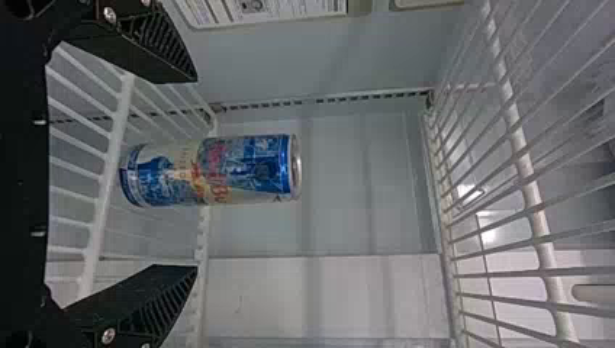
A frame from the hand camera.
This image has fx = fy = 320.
Quick one: depth of point (x=244, y=54) (mm)?
320 mm
Work out which of point (x=67, y=71) and point (x=299, y=15) is closer to the camera.
Point (x=299, y=15)
How far does point (x=257, y=76) sit from point (x=299, y=15) (mm)?
99 mm
Figure out whether point (x=103, y=212) or point (x=547, y=315) is nearer the camera.
Point (x=103, y=212)
distance from camera to point (x=126, y=25) (mm)?
125 mm
Can you estimate how far point (x=103, y=212) is from point (x=126, y=25) (mm)?
144 mm
Can you tell how far point (x=257, y=76) is from the camera (mm)?
354 mm
